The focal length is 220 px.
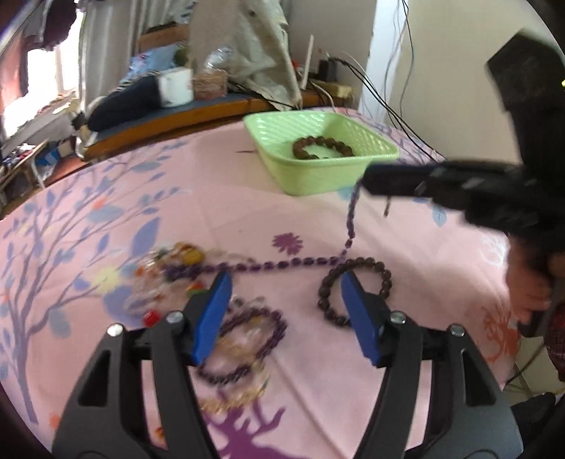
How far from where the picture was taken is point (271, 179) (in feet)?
0.860

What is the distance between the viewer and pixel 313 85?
50.5 centimetres

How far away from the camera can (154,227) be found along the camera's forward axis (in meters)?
0.193

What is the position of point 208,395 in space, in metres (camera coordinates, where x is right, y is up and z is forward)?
(-0.048, -0.108, 0.098)

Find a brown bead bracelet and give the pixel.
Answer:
(322, 147)

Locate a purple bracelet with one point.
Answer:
(247, 339)

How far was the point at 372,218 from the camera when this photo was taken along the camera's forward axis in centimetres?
22.3

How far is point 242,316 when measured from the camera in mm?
140

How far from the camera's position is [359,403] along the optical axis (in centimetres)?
9.9

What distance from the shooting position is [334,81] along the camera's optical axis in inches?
20.59

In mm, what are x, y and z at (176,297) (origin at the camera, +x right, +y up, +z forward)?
(-84, -57, 145)

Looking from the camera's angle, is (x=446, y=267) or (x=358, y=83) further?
(x=358, y=83)

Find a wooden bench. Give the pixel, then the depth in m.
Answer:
(198,117), 0.386 m

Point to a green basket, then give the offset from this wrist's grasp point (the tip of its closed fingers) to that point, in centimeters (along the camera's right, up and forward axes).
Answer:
(318, 177), offset (3.3, 8.1, 8.6)

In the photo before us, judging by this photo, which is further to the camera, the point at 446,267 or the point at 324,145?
the point at 324,145

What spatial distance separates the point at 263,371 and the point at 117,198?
26.6 cm

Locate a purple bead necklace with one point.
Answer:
(350, 226)

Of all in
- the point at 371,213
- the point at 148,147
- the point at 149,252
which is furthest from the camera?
the point at 148,147

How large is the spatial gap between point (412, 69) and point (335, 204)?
22.62 inches

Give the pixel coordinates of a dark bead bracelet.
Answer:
[324, 292]

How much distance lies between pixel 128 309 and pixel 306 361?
141 mm

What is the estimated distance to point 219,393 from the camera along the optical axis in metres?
0.101
